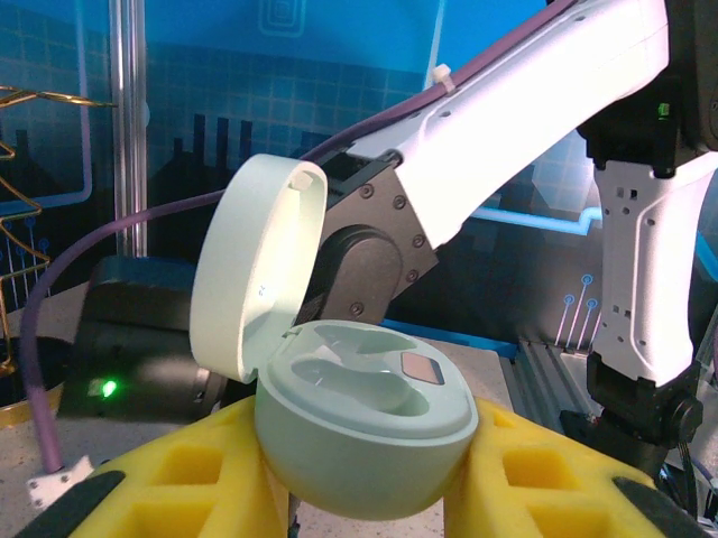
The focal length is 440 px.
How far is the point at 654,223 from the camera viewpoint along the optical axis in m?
0.310

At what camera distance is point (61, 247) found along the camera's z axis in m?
0.687

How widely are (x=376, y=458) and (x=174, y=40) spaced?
2.701 ft

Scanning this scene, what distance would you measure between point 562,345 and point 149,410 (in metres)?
0.715

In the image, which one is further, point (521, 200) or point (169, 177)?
point (169, 177)

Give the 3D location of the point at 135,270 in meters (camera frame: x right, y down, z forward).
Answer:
(-0.095, 0.001, 0.184)

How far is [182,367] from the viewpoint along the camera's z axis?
181mm

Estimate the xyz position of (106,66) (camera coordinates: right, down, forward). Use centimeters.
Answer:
(-41.0, -32.7, 70.1)

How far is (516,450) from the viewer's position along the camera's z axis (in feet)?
0.233

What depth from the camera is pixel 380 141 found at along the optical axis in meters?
0.214

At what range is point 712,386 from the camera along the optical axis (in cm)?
62.7

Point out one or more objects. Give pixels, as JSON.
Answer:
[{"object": "lid", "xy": [258, 275]}]

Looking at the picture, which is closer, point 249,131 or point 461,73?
point 461,73

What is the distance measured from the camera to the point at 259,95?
0.716 metres

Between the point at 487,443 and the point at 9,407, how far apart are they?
495mm

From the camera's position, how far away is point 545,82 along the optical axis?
21.9 centimetres
